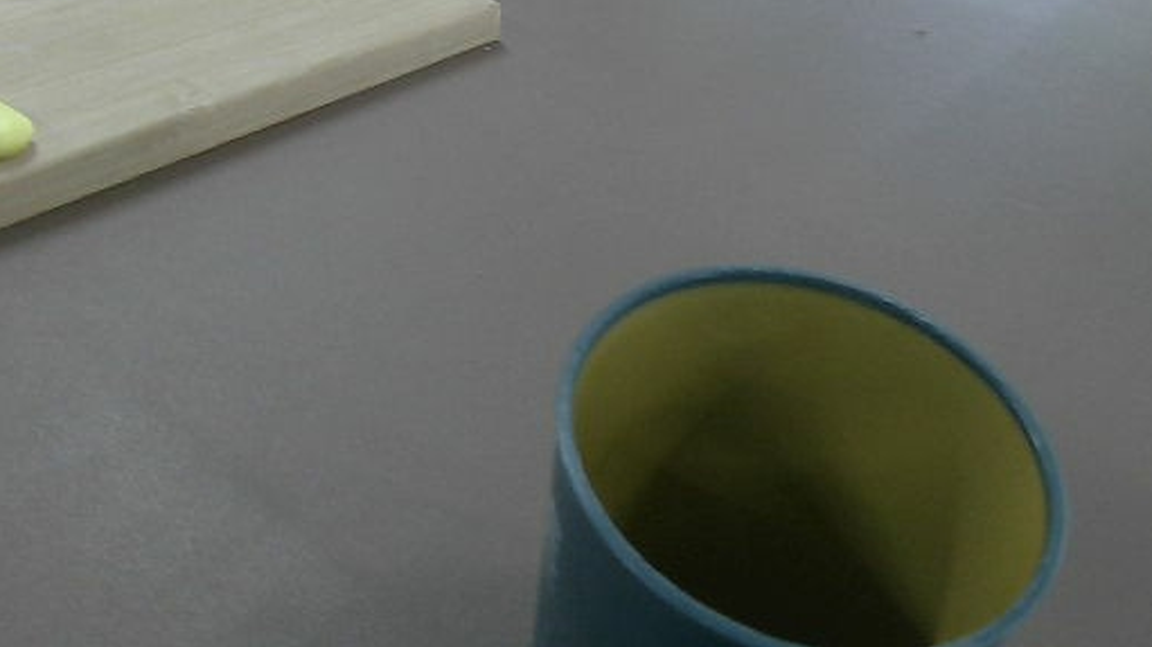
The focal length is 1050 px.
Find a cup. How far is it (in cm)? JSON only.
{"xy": [808, 526], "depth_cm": 21.7}
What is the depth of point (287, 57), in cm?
38.3
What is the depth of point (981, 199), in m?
0.42
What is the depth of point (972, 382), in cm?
18.3
